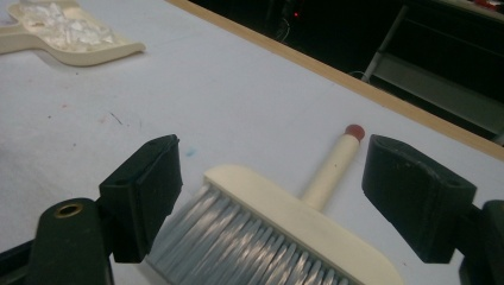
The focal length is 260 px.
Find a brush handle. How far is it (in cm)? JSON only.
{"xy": [321, 189], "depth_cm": 22.6}
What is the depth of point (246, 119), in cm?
29.9
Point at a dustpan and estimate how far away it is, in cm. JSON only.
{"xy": [19, 38], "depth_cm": 30.6}
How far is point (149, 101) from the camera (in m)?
0.29
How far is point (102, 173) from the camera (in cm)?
20.9
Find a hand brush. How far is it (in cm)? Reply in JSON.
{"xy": [245, 236], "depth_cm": 17.9}
